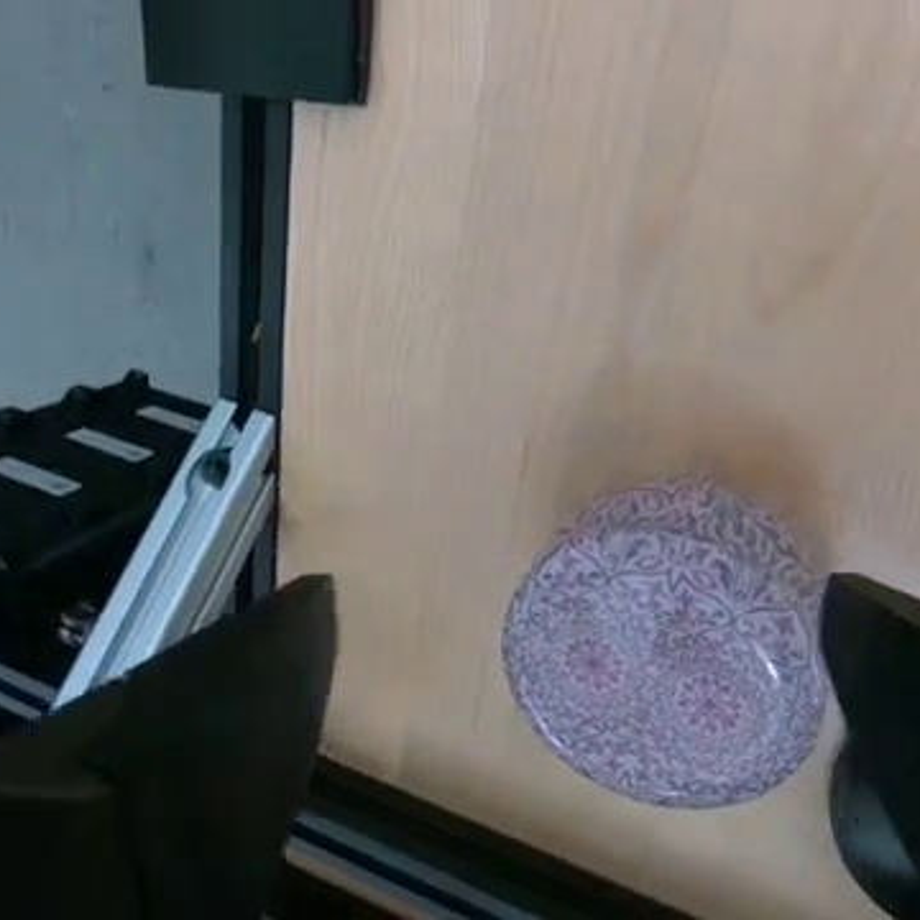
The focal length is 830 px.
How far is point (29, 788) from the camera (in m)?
0.053
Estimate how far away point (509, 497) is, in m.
0.197
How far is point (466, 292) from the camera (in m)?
0.184
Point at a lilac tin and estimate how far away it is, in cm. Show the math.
Location: (665, 642)
Edge pixels: (660, 484), (667, 806)
Size in pixels = sqrt((667 - 660)^2 + (806 - 484)^2) = 322 px
Physical size: about 6.1 cm
Distance from the camera = focal length * physical size / size in pixels = 830 * 6.1 / 322 = 15.7 cm
